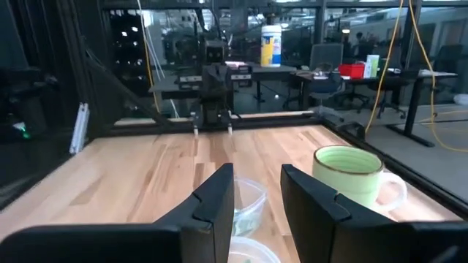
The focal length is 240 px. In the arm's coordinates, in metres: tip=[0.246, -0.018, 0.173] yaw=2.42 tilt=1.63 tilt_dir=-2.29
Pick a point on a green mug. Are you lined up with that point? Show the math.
Green mug: at (358, 174)
Going straight down, the gripper lands: below the picture
Gap right in the picture ≈ 0.134 m
Gap up in the picture ≈ 0.163 m
Picture right, in the arm's axes = (cos(yaw), sin(yaw)) = (cos(2.42), sin(2.42)) = (-0.751, 0.661)
Picture up, in the arm's axes = (-sin(yaw), cos(yaw)) = (-0.661, -0.751)
Move = gap right × picture right + gap up × picture up = 0.134 × (-0.751, 0.661) + 0.163 × (-0.661, -0.751) = (-0.208, -0.034) m
Target = tip + move = (0.246, -0.018) + (-0.208, -0.034) = (0.038, -0.052) m
Length of the move = √((-0.208)² + (-0.034)²) = 0.211 m
Lined up (within 0.02 m)? 0.211 ≥ 0.02, so no
